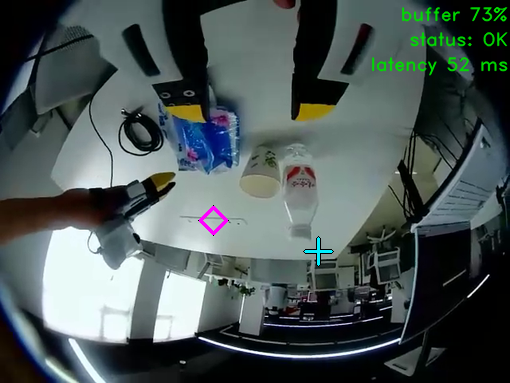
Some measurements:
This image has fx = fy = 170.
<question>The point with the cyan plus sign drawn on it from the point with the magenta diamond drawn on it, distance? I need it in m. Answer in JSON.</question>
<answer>{"result_m": 0.60}</answer>
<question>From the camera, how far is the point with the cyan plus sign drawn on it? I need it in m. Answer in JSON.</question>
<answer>{"result_m": 0.84}</answer>
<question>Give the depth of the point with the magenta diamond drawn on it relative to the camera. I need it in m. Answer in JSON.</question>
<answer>{"result_m": 0.65}</answer>
